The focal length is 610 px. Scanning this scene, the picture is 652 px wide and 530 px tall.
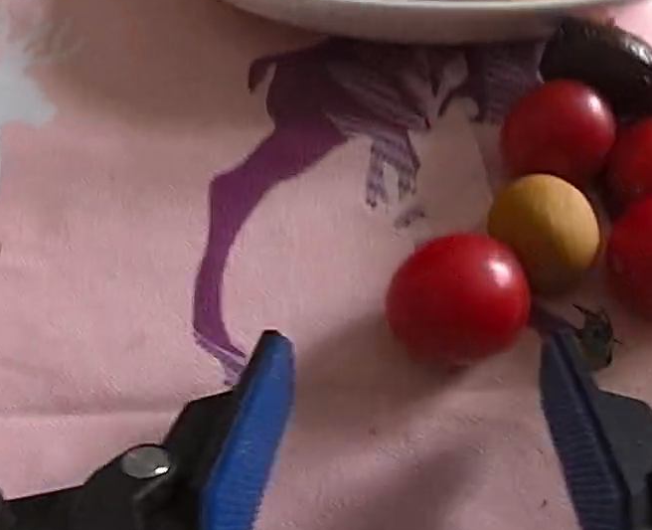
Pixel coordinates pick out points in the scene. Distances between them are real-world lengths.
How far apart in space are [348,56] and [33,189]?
4.55 inches

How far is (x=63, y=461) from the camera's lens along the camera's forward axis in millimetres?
134

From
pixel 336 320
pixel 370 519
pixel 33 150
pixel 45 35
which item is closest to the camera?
pixel 370 519

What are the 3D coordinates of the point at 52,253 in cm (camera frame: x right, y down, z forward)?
(-8.1, -0.2, 16.8)

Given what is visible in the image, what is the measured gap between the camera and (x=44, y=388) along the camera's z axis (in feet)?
0.475

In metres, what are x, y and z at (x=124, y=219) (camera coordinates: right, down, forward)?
(-0.059, -0.012, 0.173)

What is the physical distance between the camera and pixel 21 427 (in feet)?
0.455

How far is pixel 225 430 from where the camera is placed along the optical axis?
3.55 inches

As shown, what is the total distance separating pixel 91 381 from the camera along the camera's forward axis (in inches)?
5.72

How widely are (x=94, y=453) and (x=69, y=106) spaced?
125 millimetres

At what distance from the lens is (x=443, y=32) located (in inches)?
6.68

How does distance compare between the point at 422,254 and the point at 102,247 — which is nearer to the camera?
the point at 422,254

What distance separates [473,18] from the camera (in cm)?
15.9

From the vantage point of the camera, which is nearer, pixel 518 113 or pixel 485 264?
pixel 485 264

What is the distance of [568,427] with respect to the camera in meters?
0.096

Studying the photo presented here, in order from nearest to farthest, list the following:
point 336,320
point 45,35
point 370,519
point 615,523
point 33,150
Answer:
point 615,523 → point 370,519 → point 336,320 → point 33,150 → point 45,35

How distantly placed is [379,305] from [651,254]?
67 millimetres

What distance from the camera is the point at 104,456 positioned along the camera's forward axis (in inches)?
5.29

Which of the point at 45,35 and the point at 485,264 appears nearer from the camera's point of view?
the point at 485,264

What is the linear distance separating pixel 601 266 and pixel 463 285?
0.048m

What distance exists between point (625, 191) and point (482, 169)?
0.139 ft

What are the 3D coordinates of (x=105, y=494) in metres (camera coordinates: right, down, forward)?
(-0.030, 0.031, 0.074)

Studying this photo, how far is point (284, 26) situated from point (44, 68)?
9.8 cm
